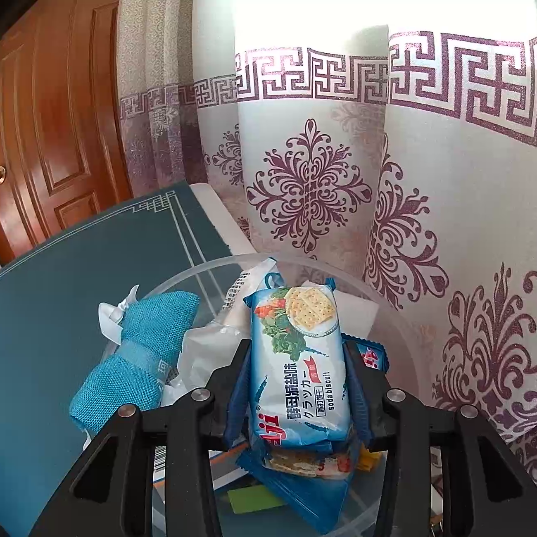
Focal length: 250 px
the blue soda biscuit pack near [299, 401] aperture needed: 4 centimetres.
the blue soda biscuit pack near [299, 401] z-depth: 9 centimetres.
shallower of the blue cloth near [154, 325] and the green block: The green block.
